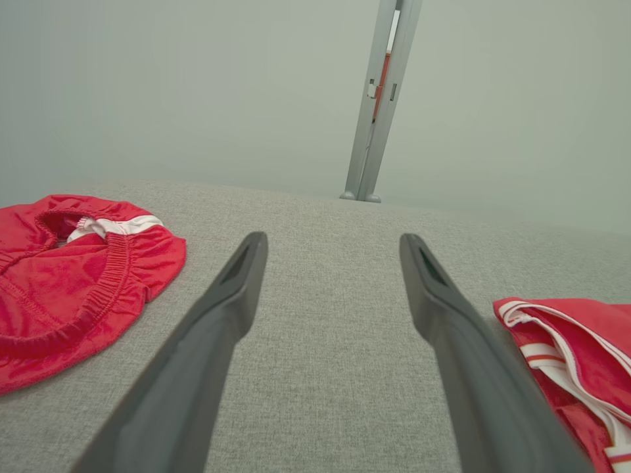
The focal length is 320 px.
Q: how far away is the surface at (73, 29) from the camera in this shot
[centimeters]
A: 58.1 cm
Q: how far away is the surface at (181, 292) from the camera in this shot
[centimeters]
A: 26.0 cm
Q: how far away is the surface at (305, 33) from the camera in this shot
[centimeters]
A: 60.4 cm
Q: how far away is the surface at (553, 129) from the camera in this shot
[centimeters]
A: 72.4 cm
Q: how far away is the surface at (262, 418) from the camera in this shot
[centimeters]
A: 19.0 cm
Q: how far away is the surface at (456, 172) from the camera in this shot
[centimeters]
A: 77.5 cm
